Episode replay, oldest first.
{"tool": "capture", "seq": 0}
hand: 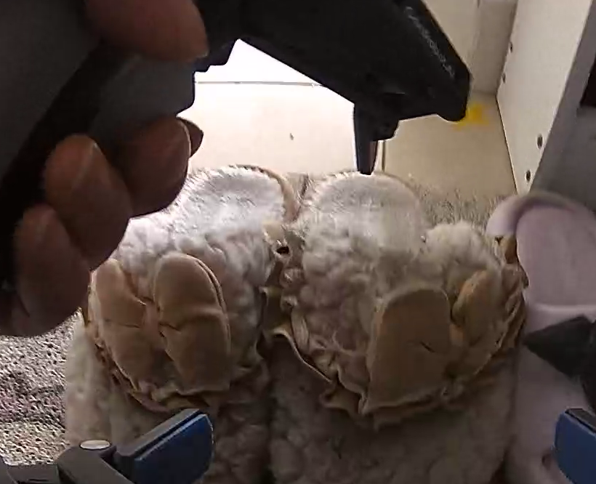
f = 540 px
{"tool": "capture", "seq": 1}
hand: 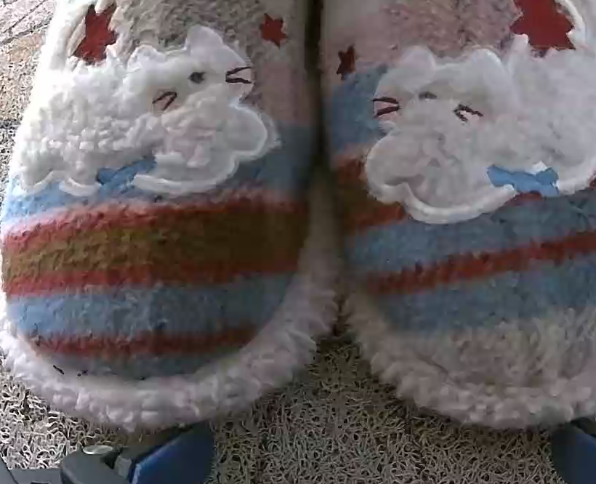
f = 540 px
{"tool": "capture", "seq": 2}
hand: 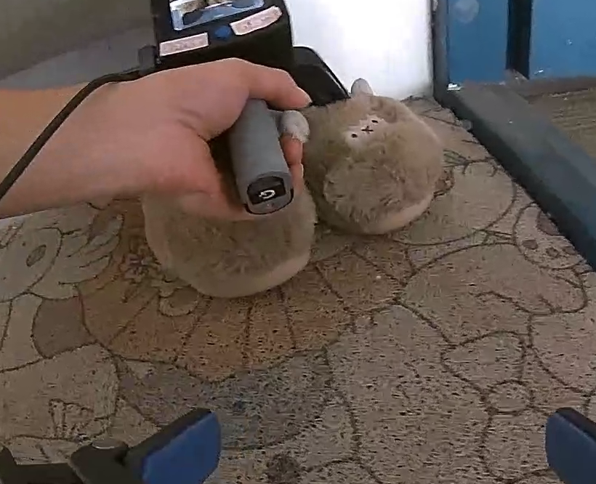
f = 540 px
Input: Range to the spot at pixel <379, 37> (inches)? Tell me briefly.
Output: Approximately 21.8 in.
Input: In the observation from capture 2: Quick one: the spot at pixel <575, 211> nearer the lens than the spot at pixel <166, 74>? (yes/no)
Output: no
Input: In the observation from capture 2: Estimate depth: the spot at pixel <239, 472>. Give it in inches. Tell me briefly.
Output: 11.3 in, roughly.
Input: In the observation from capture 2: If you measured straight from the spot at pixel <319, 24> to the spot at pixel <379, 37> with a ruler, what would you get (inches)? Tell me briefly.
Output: Approximately 2.7 in.
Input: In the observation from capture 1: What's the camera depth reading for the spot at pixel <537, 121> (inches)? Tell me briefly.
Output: Roughly 4.0 in.
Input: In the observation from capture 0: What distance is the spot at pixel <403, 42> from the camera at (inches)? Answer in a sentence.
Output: Its depth is about 6.5 in.
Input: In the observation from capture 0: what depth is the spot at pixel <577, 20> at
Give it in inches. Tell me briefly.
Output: Around 11.1 in.
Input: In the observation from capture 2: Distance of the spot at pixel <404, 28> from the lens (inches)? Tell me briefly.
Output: 21.7 in or so.
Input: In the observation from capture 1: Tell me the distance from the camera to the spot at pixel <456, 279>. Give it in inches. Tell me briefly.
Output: 4.2 in, roughly.
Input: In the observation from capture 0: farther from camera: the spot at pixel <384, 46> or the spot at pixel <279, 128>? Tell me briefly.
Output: The spot at pixel <279, 128>.
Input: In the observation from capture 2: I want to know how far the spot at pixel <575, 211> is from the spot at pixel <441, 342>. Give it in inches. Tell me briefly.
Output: 6.2 in or so.
